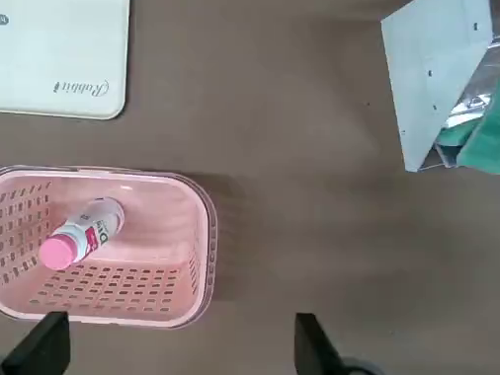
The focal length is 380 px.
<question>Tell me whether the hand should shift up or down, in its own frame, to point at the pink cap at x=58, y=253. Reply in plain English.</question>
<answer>To aim directly at the pink cap at x=58, y=253, the end effector must shift, in its own frame, down.</answer>
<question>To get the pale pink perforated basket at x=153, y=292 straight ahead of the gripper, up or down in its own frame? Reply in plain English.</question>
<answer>In the gripper frame, the vertical direction toward the pale pink perforated basket at x=153, y=292 is down.</answer>
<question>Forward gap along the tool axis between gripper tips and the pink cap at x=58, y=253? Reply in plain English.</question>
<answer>Still 27.0 cm.</answer>
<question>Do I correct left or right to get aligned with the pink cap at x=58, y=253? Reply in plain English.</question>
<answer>The pink cap at x=58, y=253? left.</answer>
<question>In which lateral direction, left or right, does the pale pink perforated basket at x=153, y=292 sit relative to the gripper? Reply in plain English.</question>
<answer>It's left for the pale pink perforated basket at x=153, y=292.</answer>
